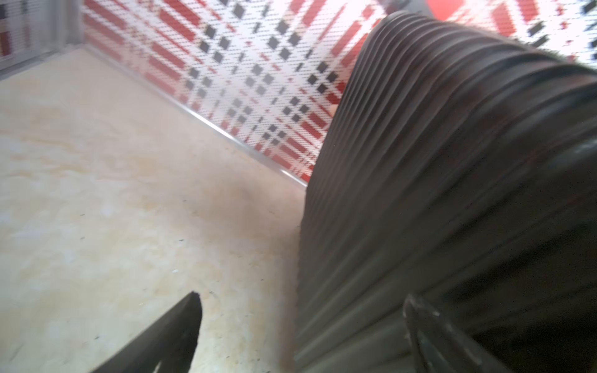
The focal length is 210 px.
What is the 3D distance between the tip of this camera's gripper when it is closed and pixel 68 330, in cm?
31.3

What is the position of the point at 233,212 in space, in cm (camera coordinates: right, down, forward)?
(-14.7, 5.6, 45.5)

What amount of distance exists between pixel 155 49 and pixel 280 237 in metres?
0.484

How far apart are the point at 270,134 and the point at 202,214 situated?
29.2 centimetres

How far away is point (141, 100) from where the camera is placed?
454 millimetres

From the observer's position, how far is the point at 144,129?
1.381 ft

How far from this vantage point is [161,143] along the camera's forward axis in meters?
0.428

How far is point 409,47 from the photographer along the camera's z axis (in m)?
0.190

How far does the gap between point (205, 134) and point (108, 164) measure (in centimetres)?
20.9

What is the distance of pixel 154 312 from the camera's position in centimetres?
28.9

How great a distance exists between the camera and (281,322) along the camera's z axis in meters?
0.399

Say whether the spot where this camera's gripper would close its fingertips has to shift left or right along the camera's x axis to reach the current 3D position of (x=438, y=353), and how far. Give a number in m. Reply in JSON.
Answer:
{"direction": "right", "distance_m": 0.046}

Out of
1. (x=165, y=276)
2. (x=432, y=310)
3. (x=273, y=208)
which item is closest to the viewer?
(x=432, y=310)

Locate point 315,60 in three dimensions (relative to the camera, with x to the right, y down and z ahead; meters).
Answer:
(0.031, -0.258, 0.464)

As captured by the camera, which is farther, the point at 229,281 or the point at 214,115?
the point at 214,115

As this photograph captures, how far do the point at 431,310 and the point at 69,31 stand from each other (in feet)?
2.291

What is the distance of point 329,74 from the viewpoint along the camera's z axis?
0.484 meters

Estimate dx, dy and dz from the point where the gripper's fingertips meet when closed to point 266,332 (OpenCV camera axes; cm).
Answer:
(-6.1, 19.5, 27.6)

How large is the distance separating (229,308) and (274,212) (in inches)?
9.07

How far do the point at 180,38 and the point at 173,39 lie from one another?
0.051 ft

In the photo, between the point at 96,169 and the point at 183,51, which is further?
the point at 183,51

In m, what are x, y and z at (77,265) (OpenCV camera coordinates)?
(-0.283, 0.096, 0.264)

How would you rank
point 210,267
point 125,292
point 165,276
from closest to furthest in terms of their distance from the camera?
point 125,292 → point 165,276 → point 210,267

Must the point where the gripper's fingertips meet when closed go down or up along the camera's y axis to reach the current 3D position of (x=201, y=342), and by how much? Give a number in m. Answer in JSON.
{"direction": "down", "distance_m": 0.166}

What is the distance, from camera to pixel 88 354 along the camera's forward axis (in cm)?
23.5

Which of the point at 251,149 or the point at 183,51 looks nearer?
the point at 183,51

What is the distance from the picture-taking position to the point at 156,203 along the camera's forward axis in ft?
1.193
